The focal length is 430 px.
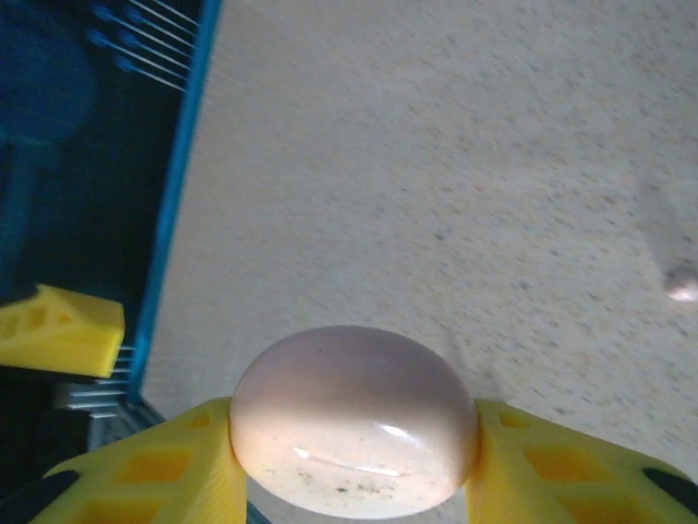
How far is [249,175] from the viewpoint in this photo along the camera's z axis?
50.8 cm

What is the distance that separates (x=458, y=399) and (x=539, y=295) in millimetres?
203

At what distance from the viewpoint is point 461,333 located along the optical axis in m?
0.288

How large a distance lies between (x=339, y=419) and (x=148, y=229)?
70.2 centimetres

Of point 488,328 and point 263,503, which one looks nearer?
point 488,328

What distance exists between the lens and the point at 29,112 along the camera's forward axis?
563 mm

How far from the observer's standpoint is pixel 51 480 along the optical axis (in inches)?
2.41

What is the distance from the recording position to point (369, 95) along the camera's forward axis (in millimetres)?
385

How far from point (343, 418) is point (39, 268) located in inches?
26.67

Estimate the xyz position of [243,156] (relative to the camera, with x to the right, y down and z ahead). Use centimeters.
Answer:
(-13.1, -13.4, 52.2)

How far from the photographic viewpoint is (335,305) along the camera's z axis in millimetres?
376

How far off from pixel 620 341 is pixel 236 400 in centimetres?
21.9

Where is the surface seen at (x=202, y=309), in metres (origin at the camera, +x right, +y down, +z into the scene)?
(-0.187, 0.054, 0.539)

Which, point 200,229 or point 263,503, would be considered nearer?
point 263,503

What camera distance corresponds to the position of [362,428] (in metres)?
0.073

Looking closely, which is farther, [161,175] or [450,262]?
[161,175]

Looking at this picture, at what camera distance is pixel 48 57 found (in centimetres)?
56.9

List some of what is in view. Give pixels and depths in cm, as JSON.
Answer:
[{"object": "pale pink oval pod", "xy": [354, 420], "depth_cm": 7.2}]
